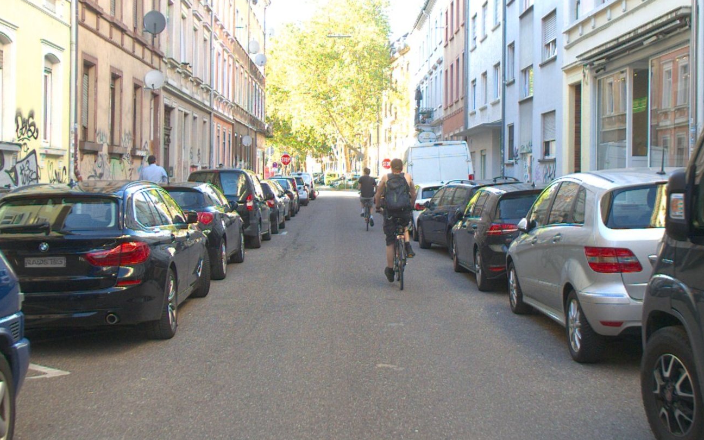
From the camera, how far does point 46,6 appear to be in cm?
1758

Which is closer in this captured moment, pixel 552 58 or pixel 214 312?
pixel 214 312

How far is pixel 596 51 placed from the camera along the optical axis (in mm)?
19222

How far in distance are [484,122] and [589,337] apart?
28.8 meters

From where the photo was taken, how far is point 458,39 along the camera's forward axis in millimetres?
42997

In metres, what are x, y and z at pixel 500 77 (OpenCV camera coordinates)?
(5.61, -5.13, 32.92)

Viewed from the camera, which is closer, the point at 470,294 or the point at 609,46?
the point at 470,294

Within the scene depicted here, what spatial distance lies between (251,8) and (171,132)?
28.1 metres

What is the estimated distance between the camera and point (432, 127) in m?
54.8

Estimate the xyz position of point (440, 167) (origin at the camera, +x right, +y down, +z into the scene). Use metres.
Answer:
(2.65, -1.52, 26.28)

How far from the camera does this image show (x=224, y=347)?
8062mm

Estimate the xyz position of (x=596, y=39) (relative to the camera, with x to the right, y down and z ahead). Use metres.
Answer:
(5.65, -3.98, 20.12)

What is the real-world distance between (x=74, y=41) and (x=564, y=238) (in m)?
14.2

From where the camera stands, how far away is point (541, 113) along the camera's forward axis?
25.7 meters

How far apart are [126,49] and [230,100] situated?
2145cm

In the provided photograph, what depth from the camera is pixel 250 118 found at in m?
57.6

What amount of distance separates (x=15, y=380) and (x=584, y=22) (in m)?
18.7

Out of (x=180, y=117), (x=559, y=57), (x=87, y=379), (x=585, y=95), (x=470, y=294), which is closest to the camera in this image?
(x=87, y=379)

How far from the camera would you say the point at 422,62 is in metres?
62.2

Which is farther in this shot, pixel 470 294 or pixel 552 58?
pixel 552 58

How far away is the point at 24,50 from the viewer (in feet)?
53.7

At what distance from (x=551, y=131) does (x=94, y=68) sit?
41.4 ft

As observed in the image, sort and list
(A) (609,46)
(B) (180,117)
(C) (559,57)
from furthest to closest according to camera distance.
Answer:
(B) (180,117)
(C) (559,57)
(A) (609,46)
